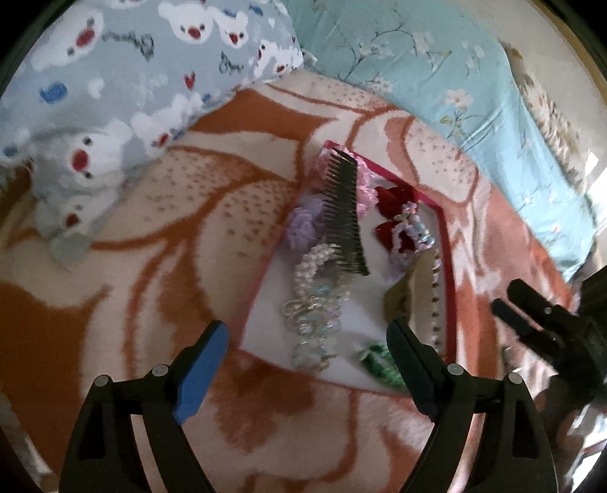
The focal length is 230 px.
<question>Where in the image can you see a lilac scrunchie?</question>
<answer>(304,227)</answer>
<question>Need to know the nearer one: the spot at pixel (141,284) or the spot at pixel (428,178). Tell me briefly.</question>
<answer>The spot at pixel (141,284) is nearer.</answer>
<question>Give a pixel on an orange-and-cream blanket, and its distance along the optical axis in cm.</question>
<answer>(133,265), 18 cm</answer>
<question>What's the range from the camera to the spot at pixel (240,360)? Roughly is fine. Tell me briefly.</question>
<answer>Somewhere near 18 cm.</answer>
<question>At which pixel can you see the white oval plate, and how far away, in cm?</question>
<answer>This image doesn't seem to have a white oval plate in it.</answer>
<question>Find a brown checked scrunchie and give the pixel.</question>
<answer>There isn't a brown checked scrunchie in this view.</answer>
